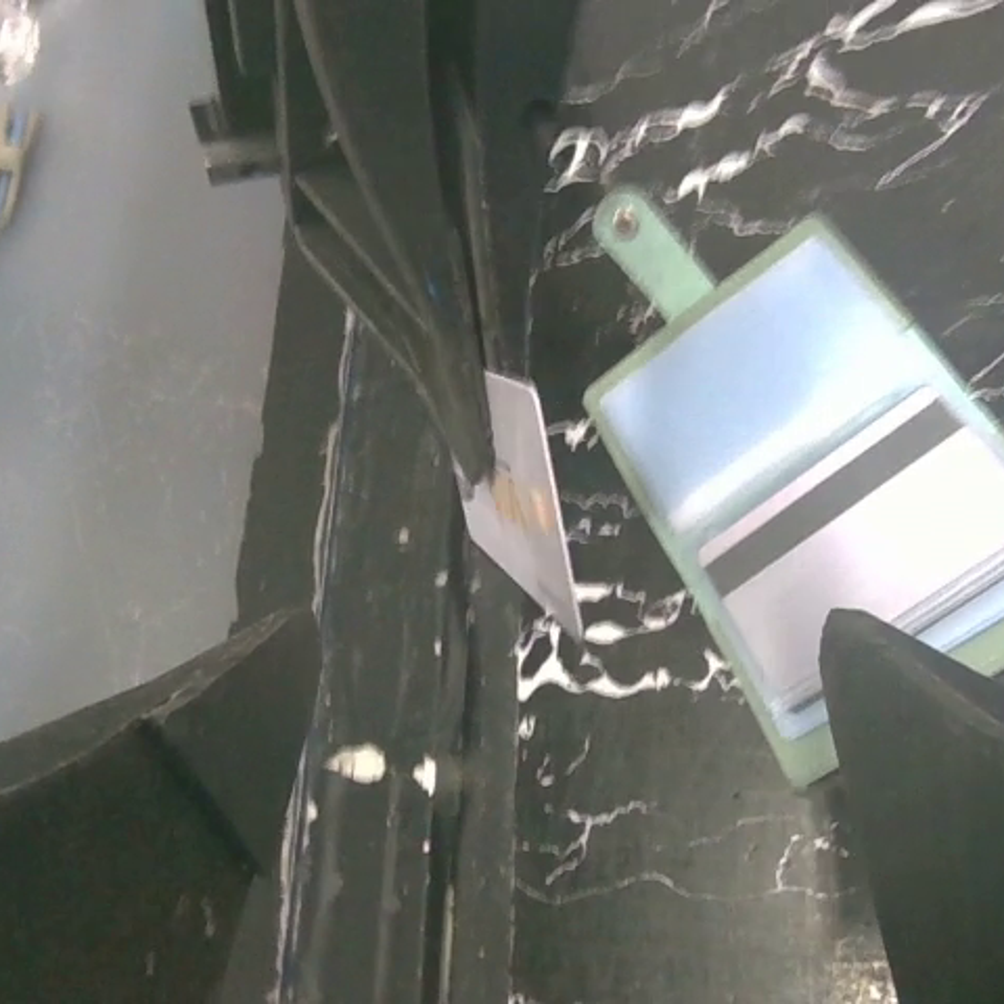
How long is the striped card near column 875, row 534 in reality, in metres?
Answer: 0.088 m
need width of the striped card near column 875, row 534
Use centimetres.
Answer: 5.8 cm
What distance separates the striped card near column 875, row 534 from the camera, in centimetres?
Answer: 25.9 cm
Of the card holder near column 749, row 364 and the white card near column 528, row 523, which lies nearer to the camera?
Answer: The white card
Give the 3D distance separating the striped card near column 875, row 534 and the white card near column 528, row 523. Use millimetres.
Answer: 110 mm
